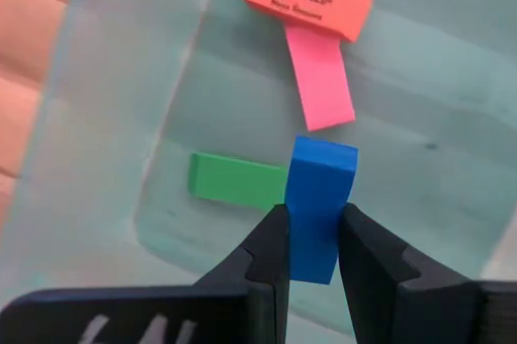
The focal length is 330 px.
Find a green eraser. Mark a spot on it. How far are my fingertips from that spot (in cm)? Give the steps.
Where the fingertips would meet: at (317, 218), depth ≈ 10.9 cm
Green eraser: at (242, 182), depth ≈ 14.9 cm
Ahead = object depth - fingertip depth = 14.9 - 10.9 = 4.0 cm
Right of the fingertips ≈ -3.0 cm
Down from the fingertips ≈ -1.0 cm
Total distance = √(ahead² + right² + down²) = √(4.0² + (-3.0)² + (-1.0)²) = 5.1 cm
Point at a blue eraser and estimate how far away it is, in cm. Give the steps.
Pixel: (325, 160)
Edges: (286, 205), (340, 216)
Size in the image = √((340 - 286)² + (216 - 205)²) = 55 px
Real size ≈ 1.6 cm
Distance = focal length × real size / size in the image = 330 × 1.6 / 55 = 9.6 cm
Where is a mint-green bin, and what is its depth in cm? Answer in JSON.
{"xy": [471, 60], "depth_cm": 14.2}
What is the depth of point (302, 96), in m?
0.141
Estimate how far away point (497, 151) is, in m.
0.147
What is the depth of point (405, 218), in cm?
15.3
